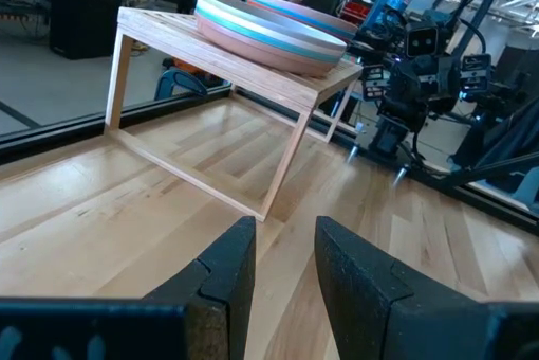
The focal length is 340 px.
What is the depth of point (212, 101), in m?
0.75
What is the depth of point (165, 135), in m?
0.54
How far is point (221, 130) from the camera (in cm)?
62.1
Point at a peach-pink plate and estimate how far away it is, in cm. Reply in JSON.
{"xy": [247, 30], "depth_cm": 33.6}
